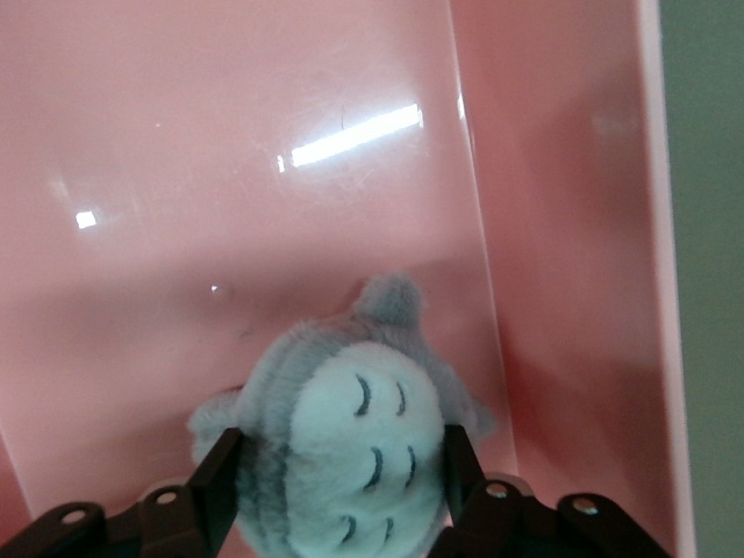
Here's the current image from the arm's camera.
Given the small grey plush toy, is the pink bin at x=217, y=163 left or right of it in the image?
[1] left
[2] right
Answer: 1
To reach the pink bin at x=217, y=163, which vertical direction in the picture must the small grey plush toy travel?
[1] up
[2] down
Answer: 1
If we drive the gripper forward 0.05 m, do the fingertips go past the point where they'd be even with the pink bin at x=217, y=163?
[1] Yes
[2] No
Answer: 1
